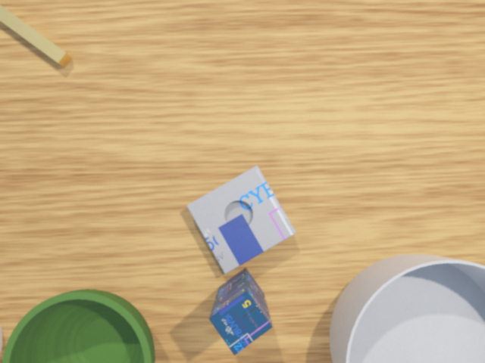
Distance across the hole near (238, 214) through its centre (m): 0.022
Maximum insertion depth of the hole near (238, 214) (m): 0.006
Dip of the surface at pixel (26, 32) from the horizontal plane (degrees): 0
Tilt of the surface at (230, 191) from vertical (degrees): 90
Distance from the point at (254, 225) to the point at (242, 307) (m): 0.085
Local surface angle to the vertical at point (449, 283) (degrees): 90
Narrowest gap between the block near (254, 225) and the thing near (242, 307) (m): 0.006
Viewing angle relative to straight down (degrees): 4
